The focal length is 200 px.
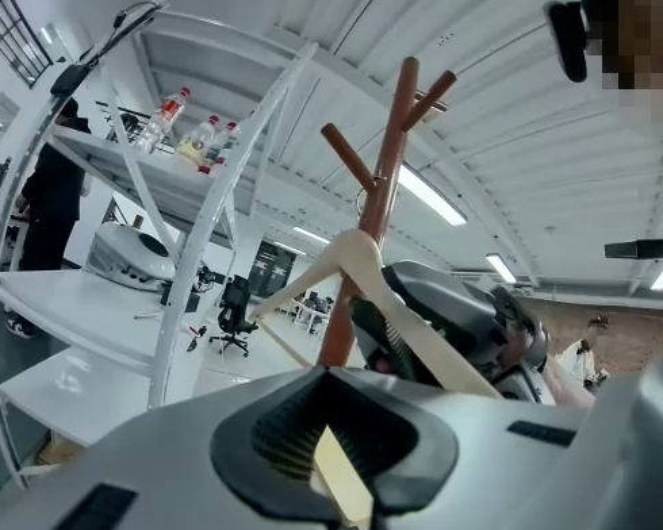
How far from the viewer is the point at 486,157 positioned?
1560 mm

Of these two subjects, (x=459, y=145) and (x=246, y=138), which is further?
(x=459, y=145)

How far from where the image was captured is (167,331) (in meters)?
0.31

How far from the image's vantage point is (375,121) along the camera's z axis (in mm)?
1627

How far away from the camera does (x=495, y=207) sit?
2120mm

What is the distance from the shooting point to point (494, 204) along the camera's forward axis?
82.59 inches

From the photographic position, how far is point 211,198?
0.35 metres

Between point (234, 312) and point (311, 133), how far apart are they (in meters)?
2.29

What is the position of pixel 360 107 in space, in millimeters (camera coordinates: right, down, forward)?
(252, -1364, 1522)

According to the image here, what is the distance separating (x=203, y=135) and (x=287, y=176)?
262.7 centimetres

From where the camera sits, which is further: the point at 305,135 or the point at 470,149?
the point at 305,135

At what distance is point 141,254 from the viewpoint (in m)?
0.67

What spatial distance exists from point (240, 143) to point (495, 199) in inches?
109.42

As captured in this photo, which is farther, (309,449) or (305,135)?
(305,135)

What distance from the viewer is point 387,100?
130.0cm

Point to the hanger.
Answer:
(343, 477)

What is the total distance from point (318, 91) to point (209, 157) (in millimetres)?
1610

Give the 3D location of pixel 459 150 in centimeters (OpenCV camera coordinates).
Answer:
(121.3, -109.8, 163.5)
